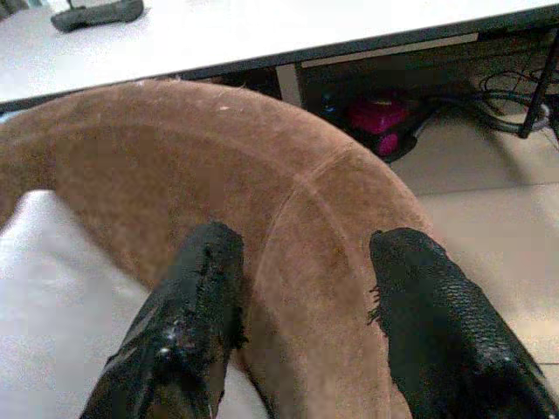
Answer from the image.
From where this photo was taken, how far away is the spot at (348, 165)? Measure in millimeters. 330 mm
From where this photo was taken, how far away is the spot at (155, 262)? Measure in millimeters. 432 mm
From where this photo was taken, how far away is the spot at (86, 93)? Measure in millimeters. 480 mm
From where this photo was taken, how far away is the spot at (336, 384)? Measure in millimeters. 271 mm
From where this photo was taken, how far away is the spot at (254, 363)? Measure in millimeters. 364 mm
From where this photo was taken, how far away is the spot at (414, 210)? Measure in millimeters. 301 mm
